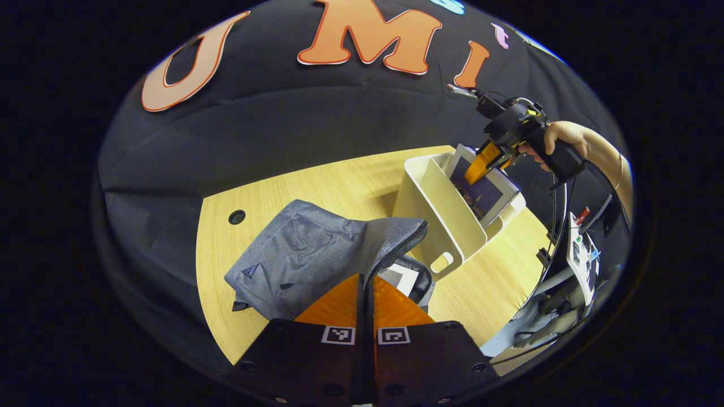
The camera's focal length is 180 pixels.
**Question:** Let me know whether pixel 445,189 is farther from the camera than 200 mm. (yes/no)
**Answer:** Yes

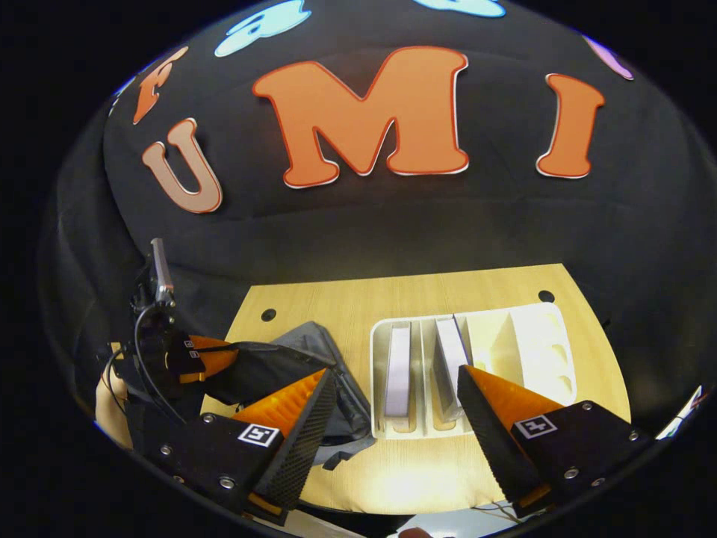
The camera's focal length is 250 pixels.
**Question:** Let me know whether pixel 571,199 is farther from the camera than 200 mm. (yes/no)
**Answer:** Yes

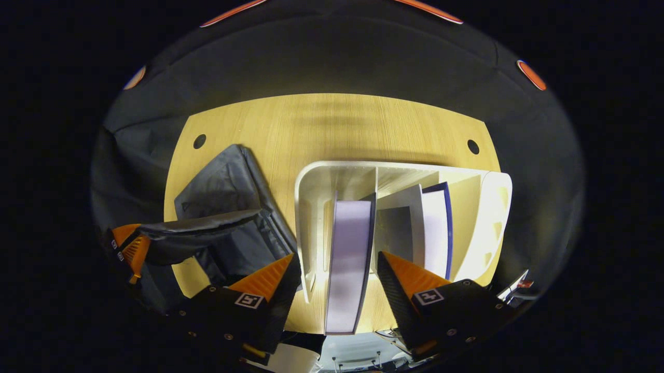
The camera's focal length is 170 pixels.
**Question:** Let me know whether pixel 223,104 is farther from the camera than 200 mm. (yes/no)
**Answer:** Yes

